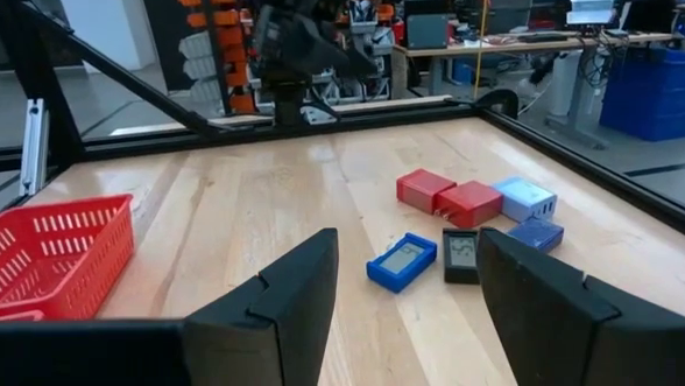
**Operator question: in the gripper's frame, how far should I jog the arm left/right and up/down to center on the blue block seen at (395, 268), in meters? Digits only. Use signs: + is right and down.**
[0.011, 0.130]

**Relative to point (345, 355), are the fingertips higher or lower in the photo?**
higher

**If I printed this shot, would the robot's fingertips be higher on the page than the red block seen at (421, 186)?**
no

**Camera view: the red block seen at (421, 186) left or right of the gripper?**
right

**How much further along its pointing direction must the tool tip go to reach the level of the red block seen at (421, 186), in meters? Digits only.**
0.304

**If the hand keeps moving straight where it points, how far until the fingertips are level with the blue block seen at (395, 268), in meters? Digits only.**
0.180

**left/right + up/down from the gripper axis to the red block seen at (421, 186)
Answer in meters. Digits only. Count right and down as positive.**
[0.047, 0.104]

